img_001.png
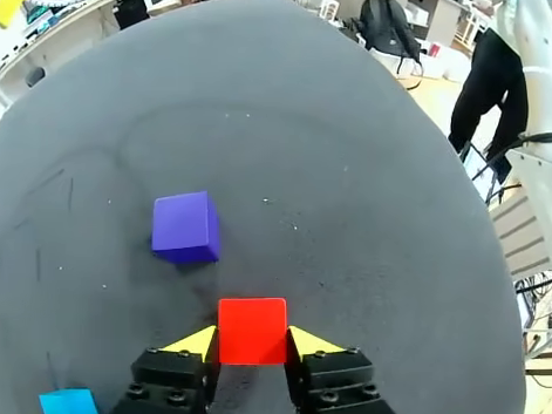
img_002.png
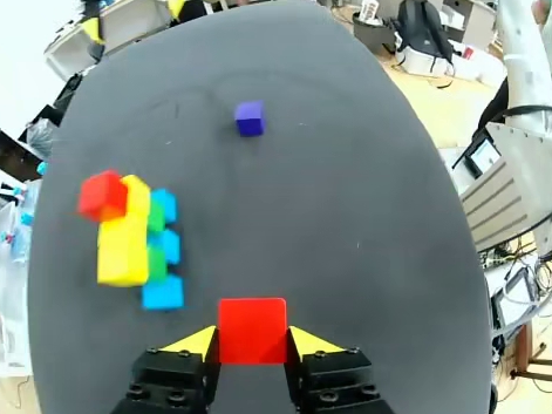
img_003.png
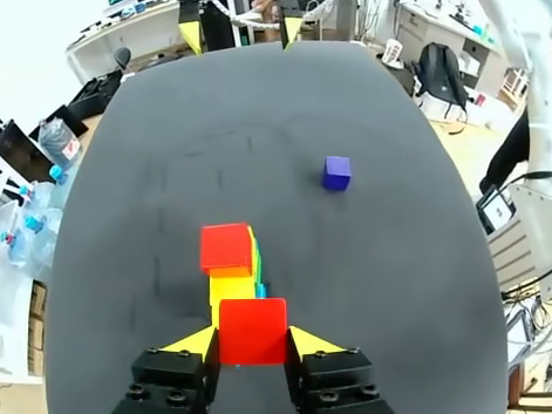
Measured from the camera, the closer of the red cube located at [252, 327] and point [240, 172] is the red cube located at [252, 327].
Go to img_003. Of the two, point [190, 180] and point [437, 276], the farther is point [190, 180].
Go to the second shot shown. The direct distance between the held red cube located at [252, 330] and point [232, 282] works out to 14.0 centimetres.
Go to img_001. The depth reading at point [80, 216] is 15.4 centimetres.
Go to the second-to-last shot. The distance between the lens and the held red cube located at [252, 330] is 9.9 centimetres.
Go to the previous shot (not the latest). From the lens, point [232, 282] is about 23.4 centimetres away.
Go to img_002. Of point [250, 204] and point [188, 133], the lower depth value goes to point [250, 204].
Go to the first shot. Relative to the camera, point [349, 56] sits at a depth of 24.4 centimetres.
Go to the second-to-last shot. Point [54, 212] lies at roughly 30.1 centimetres from the camera.
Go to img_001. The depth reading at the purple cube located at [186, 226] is 11.8 centimetres.
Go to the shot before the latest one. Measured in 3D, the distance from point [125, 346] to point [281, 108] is 36.0 centimetres.
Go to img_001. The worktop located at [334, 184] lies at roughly 16.6 centimetres from the camera.
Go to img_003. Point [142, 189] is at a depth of 33.2 centimetres.
